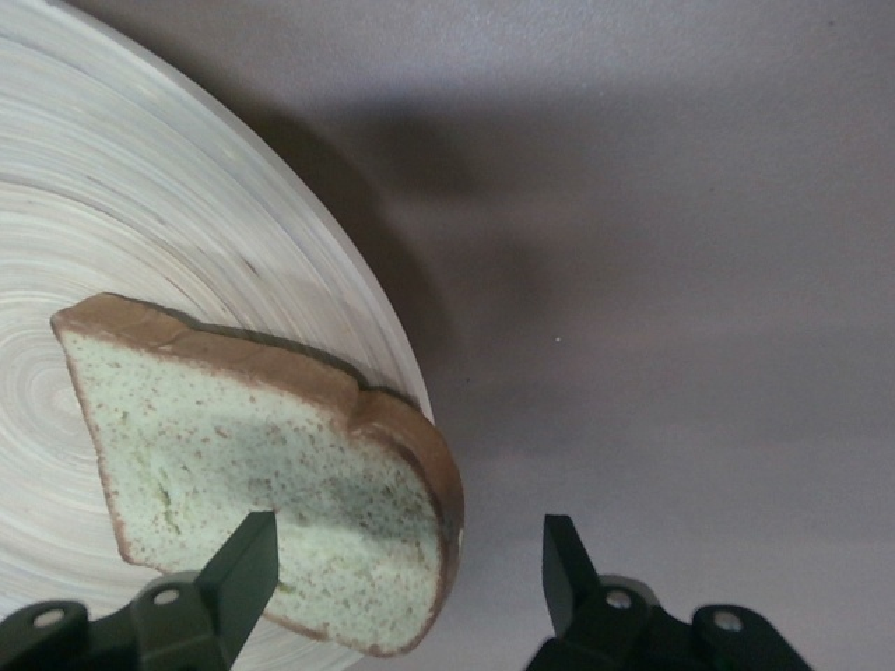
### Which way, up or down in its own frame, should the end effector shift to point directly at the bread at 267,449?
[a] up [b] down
a

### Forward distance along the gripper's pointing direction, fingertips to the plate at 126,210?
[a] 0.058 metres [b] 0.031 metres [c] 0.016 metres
c

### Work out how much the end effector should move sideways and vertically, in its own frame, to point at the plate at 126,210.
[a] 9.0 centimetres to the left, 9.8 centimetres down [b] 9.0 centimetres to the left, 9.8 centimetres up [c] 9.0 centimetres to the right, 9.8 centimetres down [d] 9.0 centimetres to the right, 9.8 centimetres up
b

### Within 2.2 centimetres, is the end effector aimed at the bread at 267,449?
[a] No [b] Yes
a

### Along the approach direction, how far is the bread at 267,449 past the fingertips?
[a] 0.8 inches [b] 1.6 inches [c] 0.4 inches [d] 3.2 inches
c

